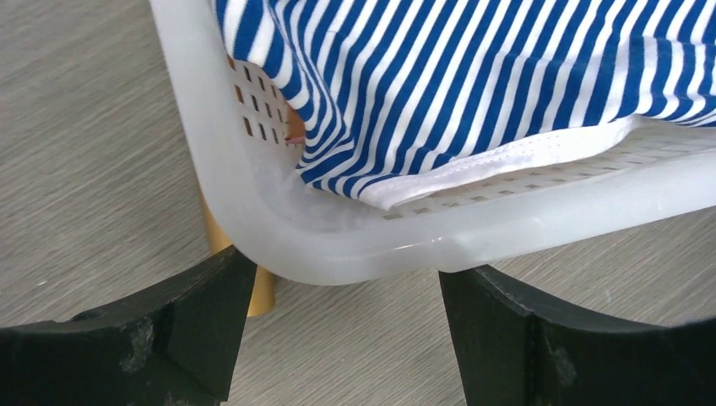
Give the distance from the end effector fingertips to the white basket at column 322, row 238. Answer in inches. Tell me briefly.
The distance separating the white basket at column 322, row 238 from the fingertips is 1.6 inches.

